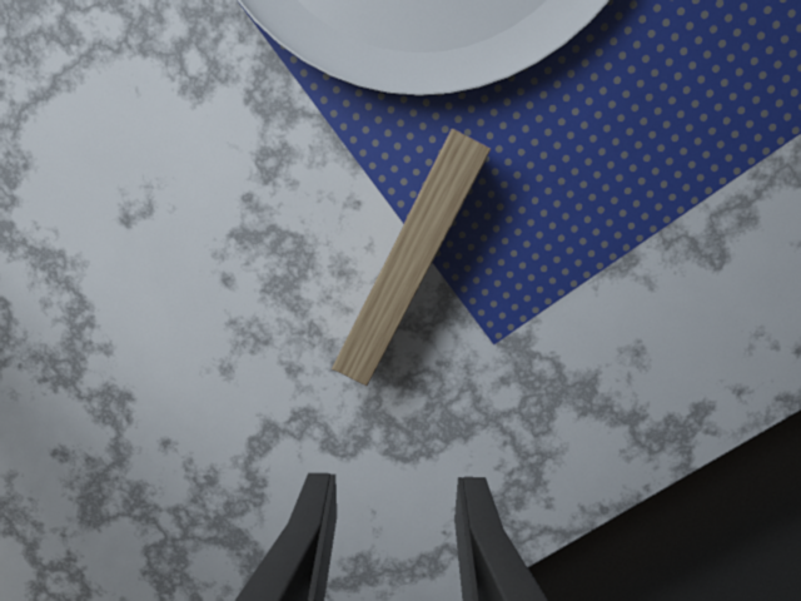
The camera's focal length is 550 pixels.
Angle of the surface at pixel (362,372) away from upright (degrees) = 90
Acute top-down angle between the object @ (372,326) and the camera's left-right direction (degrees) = 63
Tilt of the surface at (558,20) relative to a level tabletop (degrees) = 23
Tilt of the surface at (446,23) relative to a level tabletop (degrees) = 0
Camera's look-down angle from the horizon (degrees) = 77
